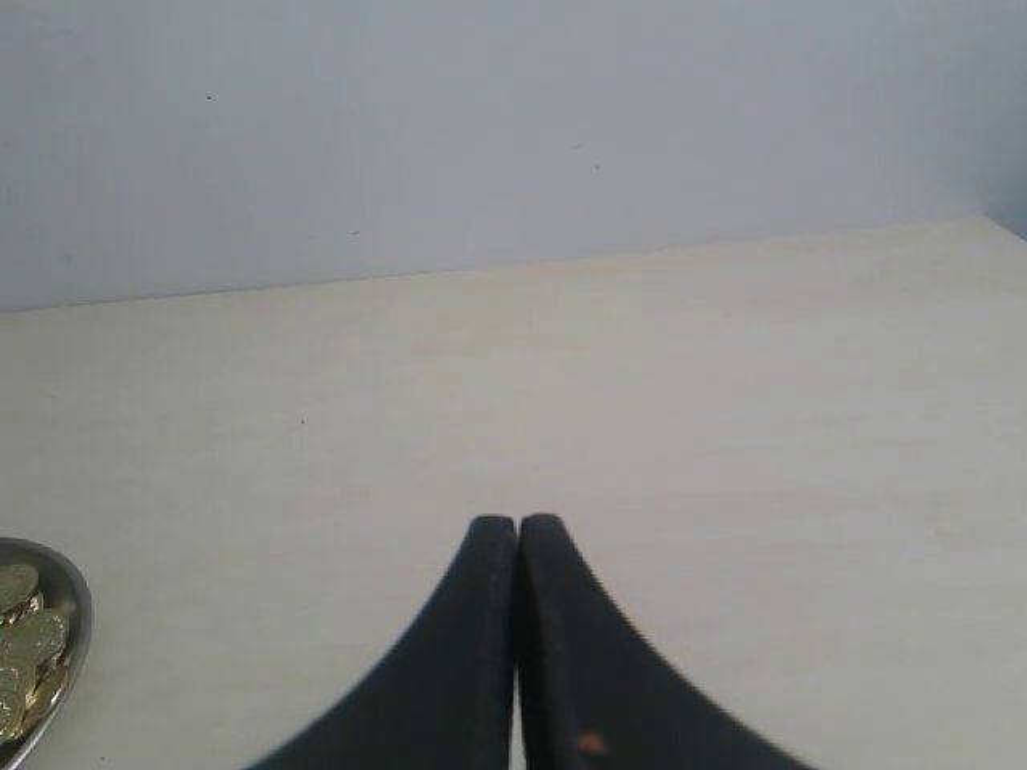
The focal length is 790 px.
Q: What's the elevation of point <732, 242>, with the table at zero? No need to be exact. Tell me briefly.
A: It's 0 cm up.
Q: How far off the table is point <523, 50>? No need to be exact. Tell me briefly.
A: Its height is 17 cm.
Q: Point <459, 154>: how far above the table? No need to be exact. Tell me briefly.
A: It's 10 cm up.
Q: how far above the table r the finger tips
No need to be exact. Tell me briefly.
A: The drop is 19 cm.
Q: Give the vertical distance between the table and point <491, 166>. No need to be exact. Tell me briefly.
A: Its height is 9 cm.
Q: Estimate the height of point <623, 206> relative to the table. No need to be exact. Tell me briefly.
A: Its height is 4 cm.
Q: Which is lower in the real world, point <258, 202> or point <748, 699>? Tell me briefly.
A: Point <748, 699> is lower.
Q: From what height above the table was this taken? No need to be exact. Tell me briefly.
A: The camera is at 28 cm.
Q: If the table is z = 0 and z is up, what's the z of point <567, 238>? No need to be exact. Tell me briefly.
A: It's 2 cm up.
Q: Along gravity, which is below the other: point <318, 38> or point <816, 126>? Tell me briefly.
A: It's point <816, 126>.
